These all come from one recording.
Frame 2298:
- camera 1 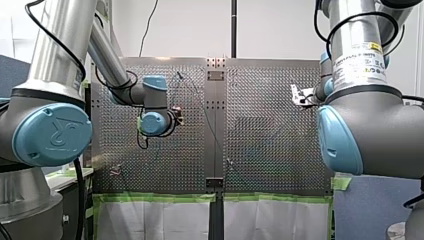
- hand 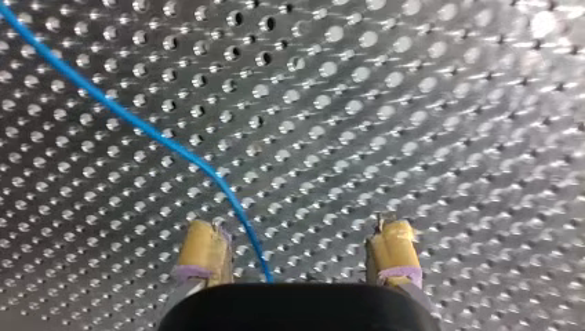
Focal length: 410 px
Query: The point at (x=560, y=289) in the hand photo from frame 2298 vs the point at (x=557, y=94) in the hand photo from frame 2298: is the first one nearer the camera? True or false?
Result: False
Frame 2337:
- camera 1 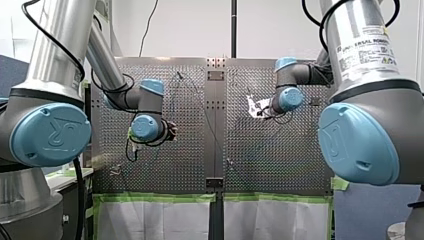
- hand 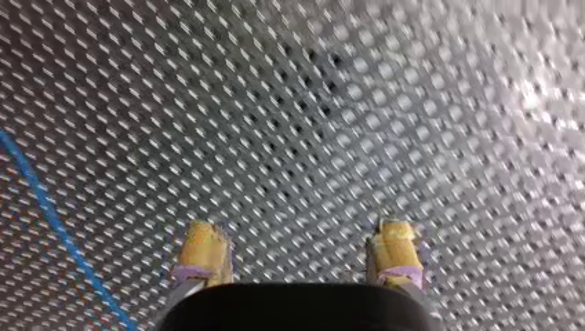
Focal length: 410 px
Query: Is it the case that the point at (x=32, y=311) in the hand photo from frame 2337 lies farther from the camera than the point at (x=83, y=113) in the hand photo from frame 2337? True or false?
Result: True
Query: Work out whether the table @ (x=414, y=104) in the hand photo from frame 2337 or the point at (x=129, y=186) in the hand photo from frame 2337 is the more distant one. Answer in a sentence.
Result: The farther one is the point at (x=129, y=186) in the hand photo from frame 2337.
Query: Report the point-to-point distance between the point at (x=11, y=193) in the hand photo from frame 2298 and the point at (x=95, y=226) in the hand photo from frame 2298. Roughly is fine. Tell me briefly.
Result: Straight line: 3 in.
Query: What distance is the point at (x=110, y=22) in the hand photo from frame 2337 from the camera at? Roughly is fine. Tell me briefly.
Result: 13 in from the camera.
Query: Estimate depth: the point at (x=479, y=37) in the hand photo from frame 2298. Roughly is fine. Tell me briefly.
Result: Depth: 9 in.
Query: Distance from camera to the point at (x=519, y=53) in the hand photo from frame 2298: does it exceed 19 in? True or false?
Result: False
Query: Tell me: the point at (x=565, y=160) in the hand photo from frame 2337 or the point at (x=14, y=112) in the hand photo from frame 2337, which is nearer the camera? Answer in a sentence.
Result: The point at (x=565, y=160) in the hand photo from frame 2337 is closer.
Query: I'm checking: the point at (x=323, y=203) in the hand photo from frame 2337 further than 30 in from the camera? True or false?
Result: False
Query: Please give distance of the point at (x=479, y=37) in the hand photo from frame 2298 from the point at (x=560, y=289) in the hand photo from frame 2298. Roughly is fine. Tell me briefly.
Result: Straight line: 7 in.
